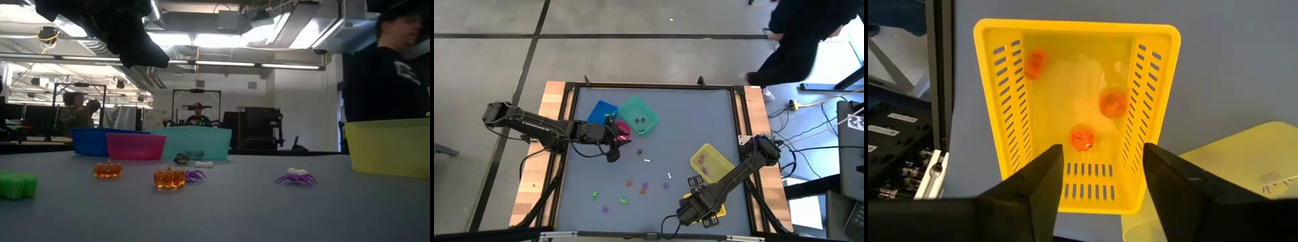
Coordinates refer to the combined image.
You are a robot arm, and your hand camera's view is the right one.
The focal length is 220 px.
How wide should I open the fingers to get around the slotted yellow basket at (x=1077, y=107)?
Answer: around 4.5 in
